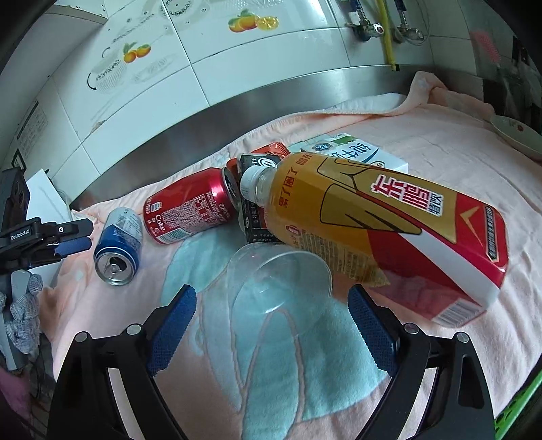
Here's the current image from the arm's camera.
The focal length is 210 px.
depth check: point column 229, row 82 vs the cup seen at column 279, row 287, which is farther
point column 229, row 82
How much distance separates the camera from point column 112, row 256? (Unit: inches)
8
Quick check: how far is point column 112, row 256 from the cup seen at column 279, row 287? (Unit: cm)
20
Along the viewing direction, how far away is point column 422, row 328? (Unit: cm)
9
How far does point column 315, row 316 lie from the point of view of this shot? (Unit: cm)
13
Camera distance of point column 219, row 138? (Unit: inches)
15
